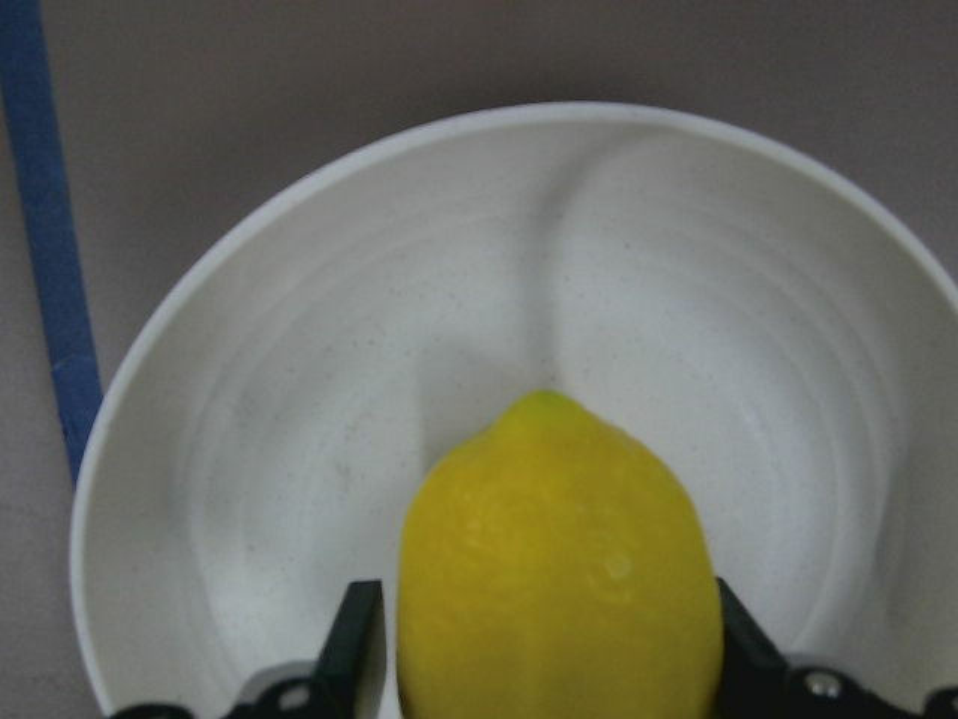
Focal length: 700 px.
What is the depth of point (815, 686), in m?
0.107
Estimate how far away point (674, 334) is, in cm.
15.5
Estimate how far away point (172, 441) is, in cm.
14.4
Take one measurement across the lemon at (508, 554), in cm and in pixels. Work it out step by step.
True span ≈ 5.7 cm
Edges: (400, 554), (708, 554)
Span in pixels = 708 − 400 = 308 px
